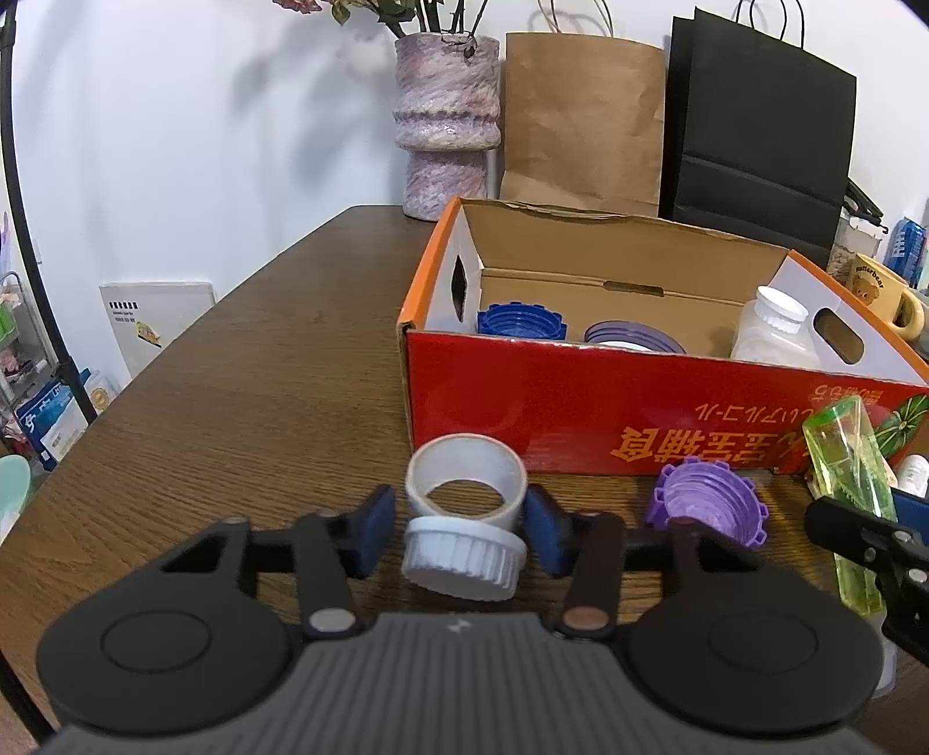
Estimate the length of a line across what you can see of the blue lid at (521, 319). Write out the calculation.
Actual size ~ 5.4 cm
Edges: (478, 316), (563, 323)
Size in the image = sqrt((563 - 478)**2 + (323 - 316)**2) = 85 px
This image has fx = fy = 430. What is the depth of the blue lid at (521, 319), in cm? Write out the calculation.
Depth = focal length * actual size / size in the image = 430 * 5.4 / 85 = 27.3 cm
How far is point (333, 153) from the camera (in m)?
0.588
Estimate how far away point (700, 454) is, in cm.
17.9
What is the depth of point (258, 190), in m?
0.639
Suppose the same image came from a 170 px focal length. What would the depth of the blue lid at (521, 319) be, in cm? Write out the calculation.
Depth = focal length * actual size / size in the image = 170 * 5.4 / 85 = 10.8 cm
